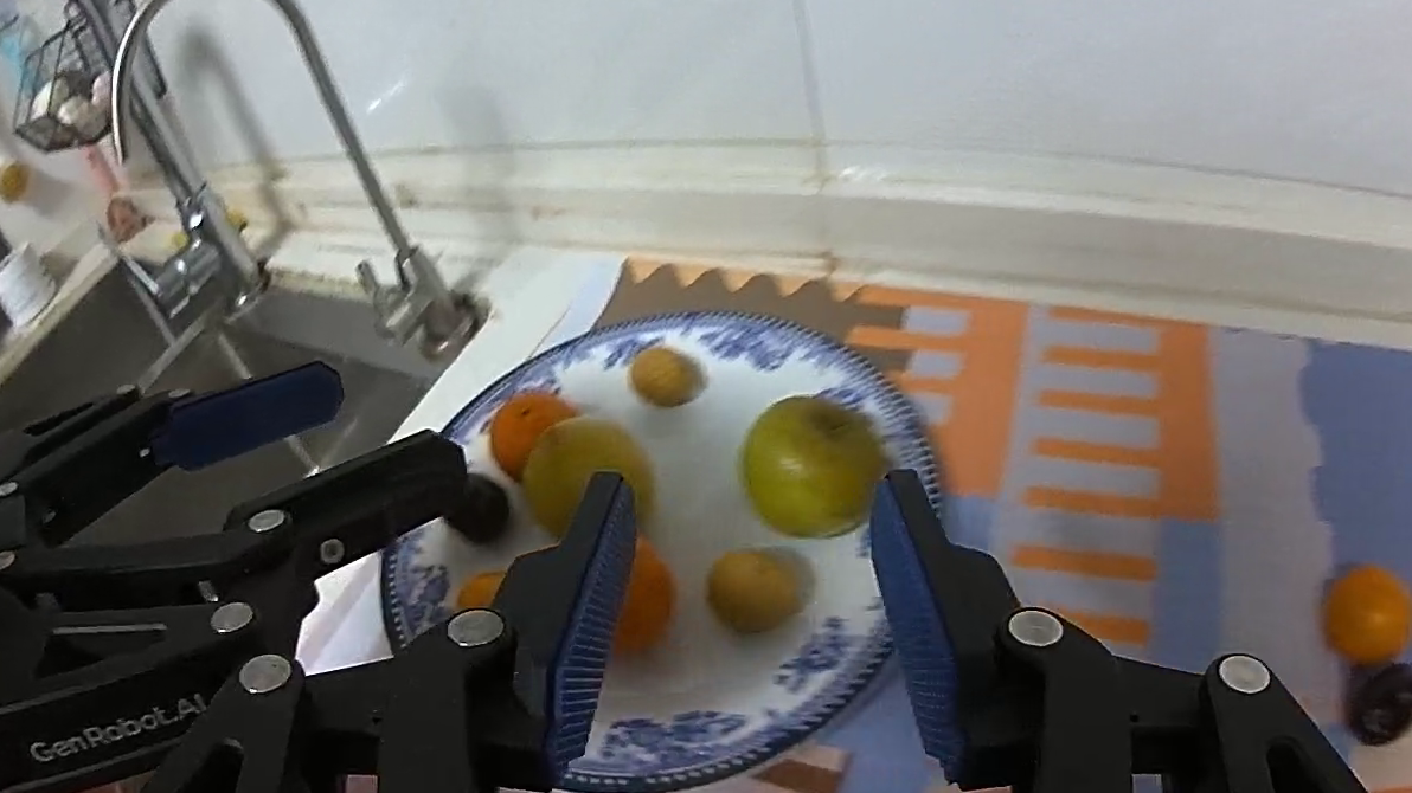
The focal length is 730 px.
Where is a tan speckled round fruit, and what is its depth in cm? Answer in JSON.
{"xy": [666, 379], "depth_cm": 30.7}
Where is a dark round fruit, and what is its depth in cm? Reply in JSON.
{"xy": [481, 517], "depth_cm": 26.3}
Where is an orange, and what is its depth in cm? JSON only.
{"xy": [507, 443], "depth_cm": 27.7}
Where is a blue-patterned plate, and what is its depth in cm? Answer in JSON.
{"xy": [692, 710], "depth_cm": 20.1}
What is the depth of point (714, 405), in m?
0.307
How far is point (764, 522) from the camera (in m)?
0.246
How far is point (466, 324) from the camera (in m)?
0.413
